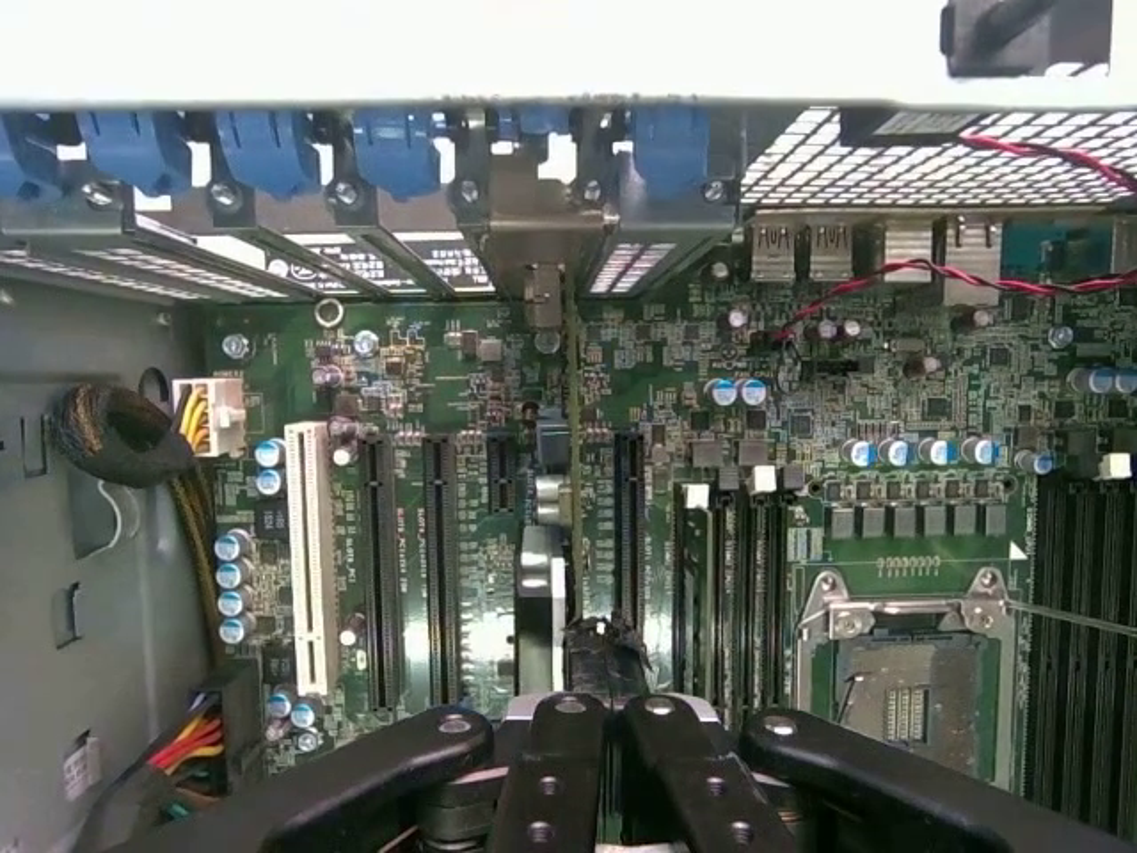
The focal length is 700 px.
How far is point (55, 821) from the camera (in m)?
0.165
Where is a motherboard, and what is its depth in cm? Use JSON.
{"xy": [791, 502], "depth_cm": 22.1}
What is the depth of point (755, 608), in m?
0.234
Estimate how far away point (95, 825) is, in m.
0.171
